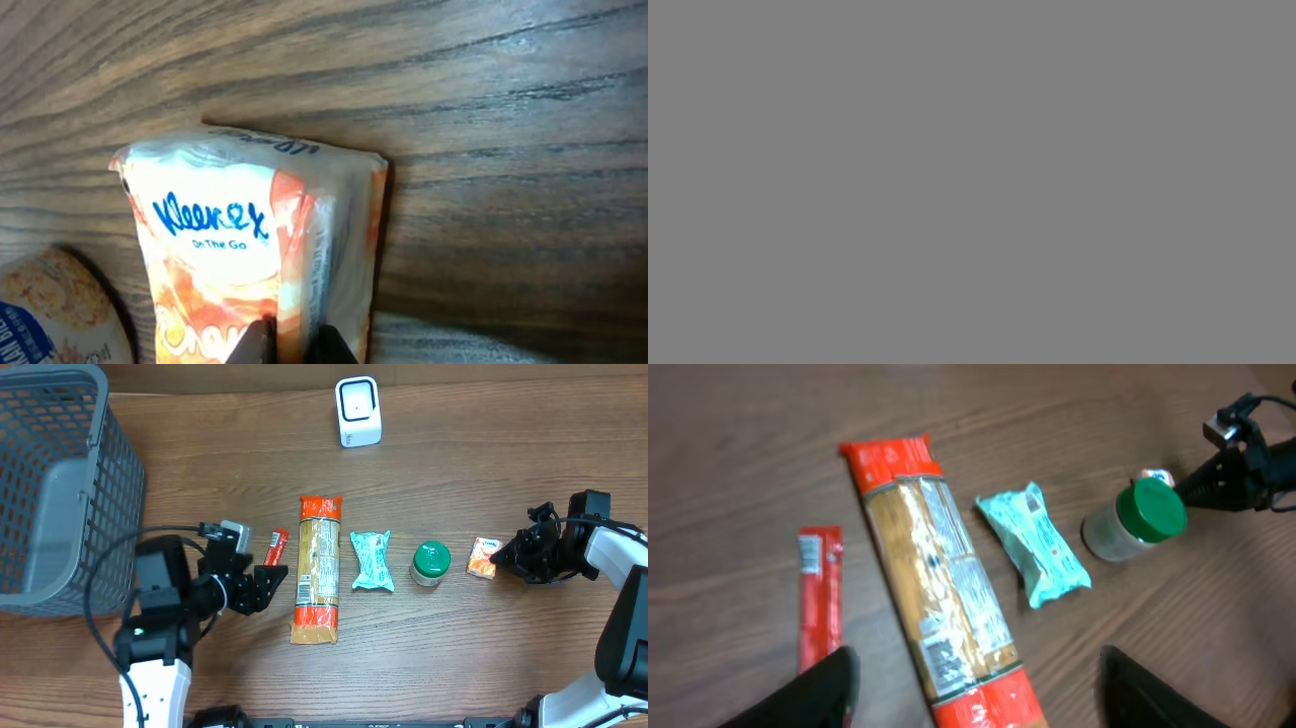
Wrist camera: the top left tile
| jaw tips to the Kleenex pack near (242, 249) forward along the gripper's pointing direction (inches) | 0.2 |
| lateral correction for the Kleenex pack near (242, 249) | left |
